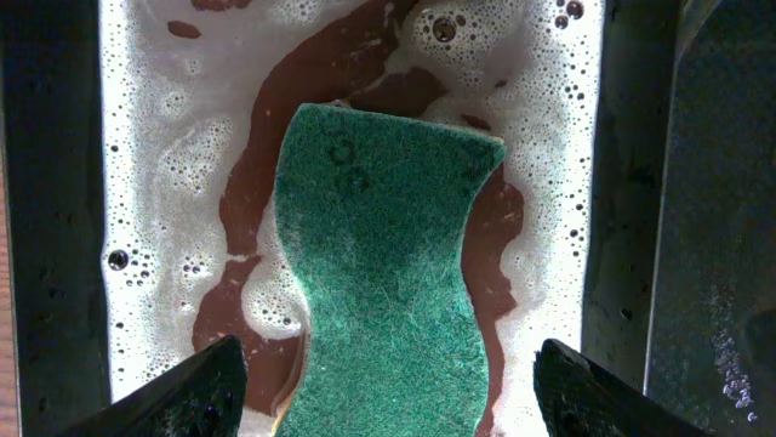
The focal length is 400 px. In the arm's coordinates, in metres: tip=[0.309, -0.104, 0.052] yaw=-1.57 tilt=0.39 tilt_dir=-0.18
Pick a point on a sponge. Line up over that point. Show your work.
Sponge: at (388, 267)
Where the gripper would land: (382, 318)
Gap right in the image ≈ 0.001 m
Gap up in the image ≈ 0.017 m
Image right, in the arm's axes = (cos(yaw), sin(yaw)) = (cos(-1.57), sin(-1.57)) = (0.001, -1.000)
Image up, in the arm's axes = (-sin(yaw), cos(yaw)) = (1.000, 0.001)
Move = gap right × image right + gap up × image up = 0.001 × (0.001, -1.000) + 0.017 × (1.000, 0.001) = (0.017, -0.001) m
Target = tip + move = (0.309, -0.104) + (0.017, -0.001) = (0.326, -0.105) m
Length of the move = √(0.017² + (-0.001)²) = 0.017 m
Lined up before moving (within 0.02 m)? 0.017 < 0.02, so yes
